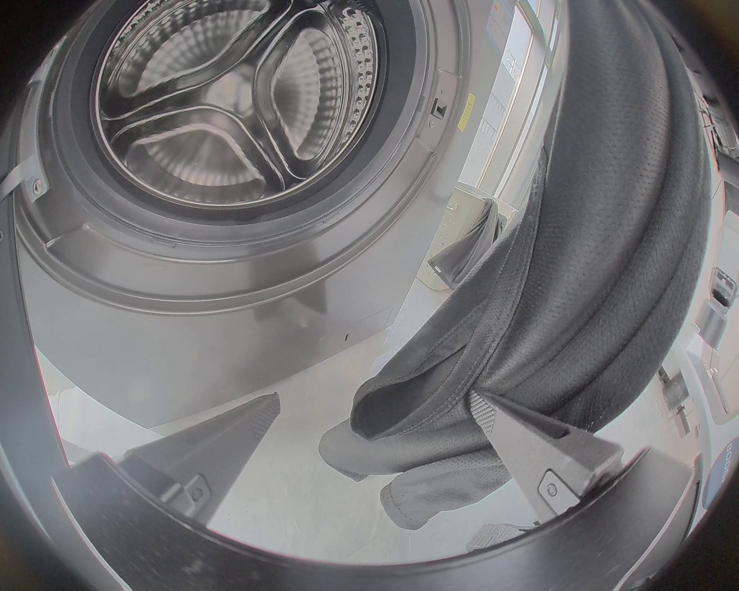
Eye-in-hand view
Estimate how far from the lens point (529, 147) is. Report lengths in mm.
about 1256 mm
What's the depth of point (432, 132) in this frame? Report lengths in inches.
about 7.8 in
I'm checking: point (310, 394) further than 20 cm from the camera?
yes
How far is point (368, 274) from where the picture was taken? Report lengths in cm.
about 30.5 cm
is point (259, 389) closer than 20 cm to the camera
no
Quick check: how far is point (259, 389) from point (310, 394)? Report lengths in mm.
about 99 mm
